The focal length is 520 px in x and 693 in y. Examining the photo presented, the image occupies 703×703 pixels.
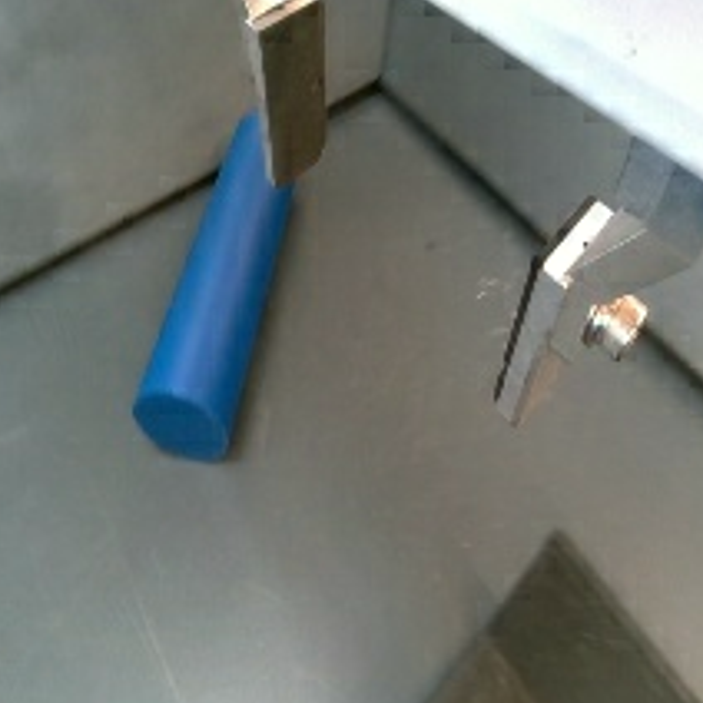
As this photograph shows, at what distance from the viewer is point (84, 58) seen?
0.933 ft

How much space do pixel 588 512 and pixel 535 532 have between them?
0.085 feet

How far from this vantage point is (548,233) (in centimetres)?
29.5

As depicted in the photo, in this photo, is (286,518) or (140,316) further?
(140,316)

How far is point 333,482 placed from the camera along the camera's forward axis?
0.751ft

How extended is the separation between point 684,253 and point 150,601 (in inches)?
7.83

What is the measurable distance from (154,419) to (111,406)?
0.045m

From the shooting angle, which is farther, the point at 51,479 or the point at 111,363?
the point at 111,363

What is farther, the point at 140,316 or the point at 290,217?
the point at 290,217

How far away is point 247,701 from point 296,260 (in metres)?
0.173

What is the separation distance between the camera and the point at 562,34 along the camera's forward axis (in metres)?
0.072

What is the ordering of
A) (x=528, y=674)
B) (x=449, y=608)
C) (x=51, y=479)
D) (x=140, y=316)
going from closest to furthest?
1. (x=528, y=674)
2. (x=449, y=608)
3. (x=51, y=479)
4. (x=140, y=316)

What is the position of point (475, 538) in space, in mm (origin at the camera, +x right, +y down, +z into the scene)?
(52, 59, 217)

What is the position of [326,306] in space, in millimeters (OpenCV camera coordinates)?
(-13, -18, 279)

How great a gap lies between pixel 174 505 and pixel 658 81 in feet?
0.690

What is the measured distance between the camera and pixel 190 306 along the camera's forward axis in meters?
0.224

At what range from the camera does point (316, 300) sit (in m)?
0.281

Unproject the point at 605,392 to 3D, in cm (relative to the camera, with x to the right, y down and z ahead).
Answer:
(12.5, 1.5, 25.3)

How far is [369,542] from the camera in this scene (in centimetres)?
21.6

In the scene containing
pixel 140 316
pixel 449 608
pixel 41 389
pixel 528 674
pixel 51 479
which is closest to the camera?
pixel 528 674

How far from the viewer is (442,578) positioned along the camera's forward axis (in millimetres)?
209

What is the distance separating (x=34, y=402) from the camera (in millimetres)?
248

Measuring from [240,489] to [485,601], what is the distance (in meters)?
0.109
